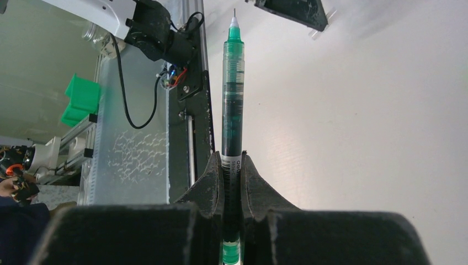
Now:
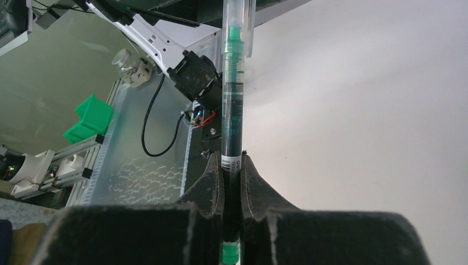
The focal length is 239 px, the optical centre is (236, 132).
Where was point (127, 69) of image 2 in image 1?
[99, 40]
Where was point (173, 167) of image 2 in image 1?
[157, 134]
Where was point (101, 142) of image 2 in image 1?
[95, 120]
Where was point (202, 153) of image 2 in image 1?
[180, 114]
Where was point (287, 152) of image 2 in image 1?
[260, 97]
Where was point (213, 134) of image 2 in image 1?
[187, 92]
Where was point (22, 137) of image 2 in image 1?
[43, 128]
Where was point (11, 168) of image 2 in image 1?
[27, 160]
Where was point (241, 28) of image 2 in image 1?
moved
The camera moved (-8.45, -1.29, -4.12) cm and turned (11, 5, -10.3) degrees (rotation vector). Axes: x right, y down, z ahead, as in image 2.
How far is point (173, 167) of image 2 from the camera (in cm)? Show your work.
Same point in image 1: (157, 134)
Lens distortion: small
Without the rotation = (157, 134) rotated by (-11, -5, 10.3) degrees = (129, 164)
Shift in x = 129 - 173 = -44 px
Pixels from centre = 129 - 236 = -107 px
Depth = (focal length * move right - pixels from centre * move ahead) / shift = (239 * (-8.45) - (-107) * (-4.12)) / (-44) = (-2019.55 - 440.84) / (-44) = -2460.39 / (-44) = 55.9 cm
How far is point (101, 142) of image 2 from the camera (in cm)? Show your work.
Same point in image 1: (95, 120)
Lens distortion: small
Without the rotation = (95, 120) rotated by (-11, -5, 10.3) degrees = (66, 138)
Shift in x = 66 - 101 = -35 px
Pixels from centre = 66 - 236 = -170 px
Depth = (focal length * move right - pixels from centre * move ahead) / shift = (239 * (-8.45) - (-170) * (-4.12)) / (-35) = (-2019.55 - 700.4) / (-35) = -2719.95 / (-35) = 77.7 cm
